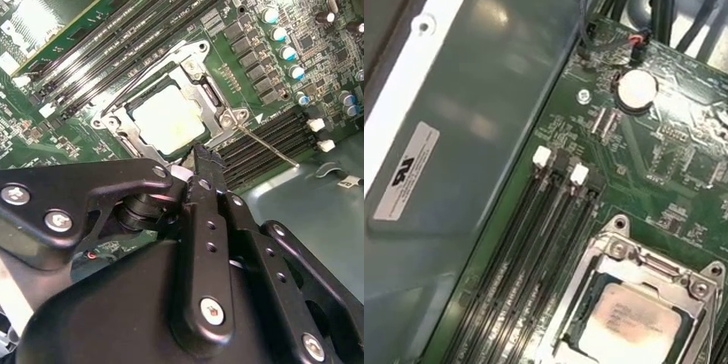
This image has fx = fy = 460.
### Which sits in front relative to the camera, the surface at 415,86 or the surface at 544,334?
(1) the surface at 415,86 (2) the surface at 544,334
(1) the surface at 415,86

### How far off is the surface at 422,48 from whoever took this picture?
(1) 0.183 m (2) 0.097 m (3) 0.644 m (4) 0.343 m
(2) 0.097 m

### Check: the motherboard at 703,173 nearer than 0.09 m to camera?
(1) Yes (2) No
(2) No

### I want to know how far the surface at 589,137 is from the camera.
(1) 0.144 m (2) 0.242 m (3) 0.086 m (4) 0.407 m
(2) 0.242 m

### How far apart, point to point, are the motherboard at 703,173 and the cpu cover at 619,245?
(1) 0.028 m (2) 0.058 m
(2) 0.058 m

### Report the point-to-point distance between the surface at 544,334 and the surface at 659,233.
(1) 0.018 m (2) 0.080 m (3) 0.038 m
(2) 0.080 m

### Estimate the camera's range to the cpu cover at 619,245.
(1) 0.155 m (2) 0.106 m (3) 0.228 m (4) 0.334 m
(3) 0.228 m

